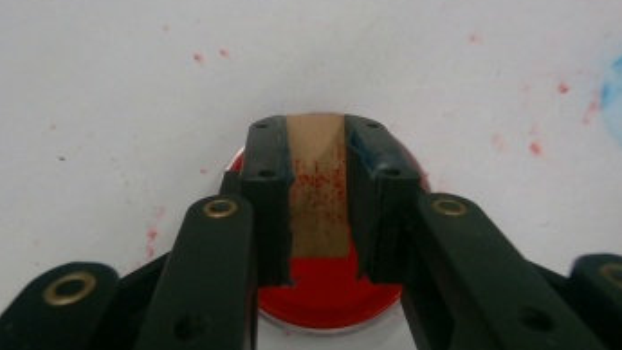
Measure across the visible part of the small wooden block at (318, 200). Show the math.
Actual size ≈ 3.9 cm
Edges: (314, 114), (321, 256)
Size in the image = √((321 − 314)² + (256 − 114)²) = 142 px
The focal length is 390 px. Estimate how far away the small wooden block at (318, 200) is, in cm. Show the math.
Depth = focal length × actual size ÷ size in the image = 390 × 3.9 ÷ 142 = 10.7 cm
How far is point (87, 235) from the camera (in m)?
0.159
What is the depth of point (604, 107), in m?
0.155
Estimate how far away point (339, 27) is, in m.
0.174
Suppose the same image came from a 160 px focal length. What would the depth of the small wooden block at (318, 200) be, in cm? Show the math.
Depth = focal length × actual size ÷ size in the image = 160 × 3.9 ÷ 142 = 4.4 cm
